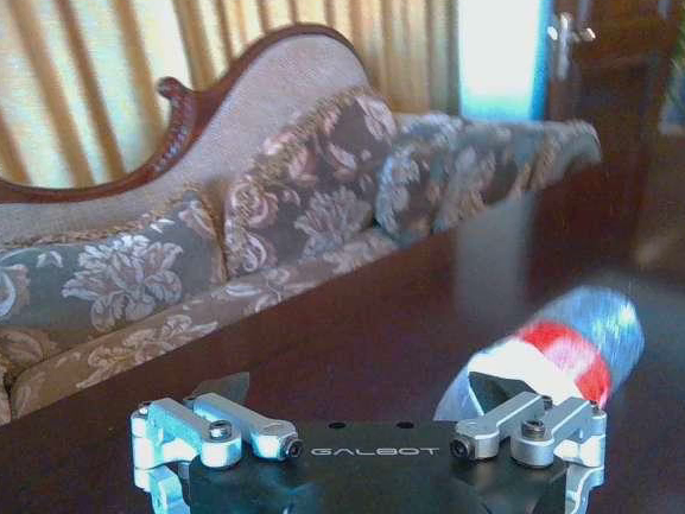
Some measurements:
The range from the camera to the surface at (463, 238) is 56.9 centimeters.
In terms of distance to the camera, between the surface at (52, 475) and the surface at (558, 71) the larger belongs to the surface at (558, 71).
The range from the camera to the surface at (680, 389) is 32.1 centimeters.
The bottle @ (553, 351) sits 27.0 centimeters from the camera.
